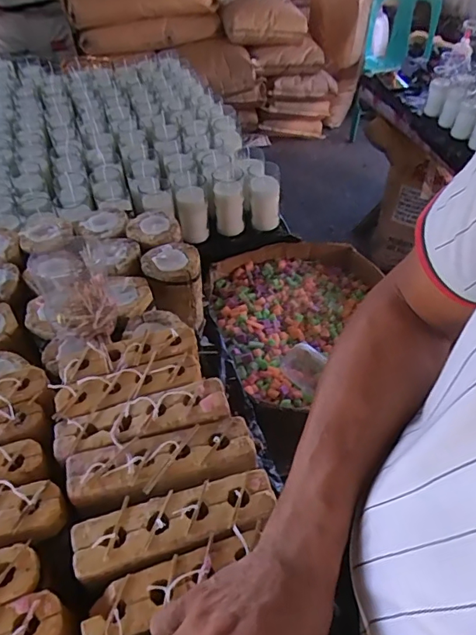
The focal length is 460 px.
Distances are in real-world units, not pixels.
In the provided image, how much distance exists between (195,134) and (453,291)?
91.1cm

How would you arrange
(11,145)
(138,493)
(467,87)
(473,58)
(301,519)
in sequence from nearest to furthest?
(301,519)
(138,493)
(11,145)
(467,87)
(473,58)

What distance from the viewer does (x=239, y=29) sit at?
2.49 m

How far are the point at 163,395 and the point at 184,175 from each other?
61.1 cm

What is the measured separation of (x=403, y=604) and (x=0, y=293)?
0.64m

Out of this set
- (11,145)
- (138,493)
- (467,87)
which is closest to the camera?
(138,493)

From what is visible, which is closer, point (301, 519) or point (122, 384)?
point (301, 519)

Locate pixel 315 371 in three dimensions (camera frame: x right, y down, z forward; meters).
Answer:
(0.150, 0.104, 0.894)

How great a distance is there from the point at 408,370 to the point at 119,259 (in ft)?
1.66

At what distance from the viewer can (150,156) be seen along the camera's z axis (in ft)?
3.41

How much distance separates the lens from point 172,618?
317 millimetres

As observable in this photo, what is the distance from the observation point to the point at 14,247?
75.3 centimetres

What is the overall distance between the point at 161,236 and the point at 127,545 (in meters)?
0.50

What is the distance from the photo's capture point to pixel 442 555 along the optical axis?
10.09 inches

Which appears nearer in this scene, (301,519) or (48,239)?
(301,519)

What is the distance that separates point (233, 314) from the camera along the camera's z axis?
933 millimetres

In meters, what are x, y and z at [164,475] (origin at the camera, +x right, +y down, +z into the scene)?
(-0.069, 0.150, 0.436)

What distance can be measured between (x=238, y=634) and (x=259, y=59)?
9.001 ft

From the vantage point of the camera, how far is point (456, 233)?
0.32 metres

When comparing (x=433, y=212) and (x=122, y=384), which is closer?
(x=433, y=212)

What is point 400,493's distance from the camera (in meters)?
0.29

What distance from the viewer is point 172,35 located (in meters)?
2.52

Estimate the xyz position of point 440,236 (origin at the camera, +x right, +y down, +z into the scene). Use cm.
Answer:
(14.3, -5.7, 33.1)
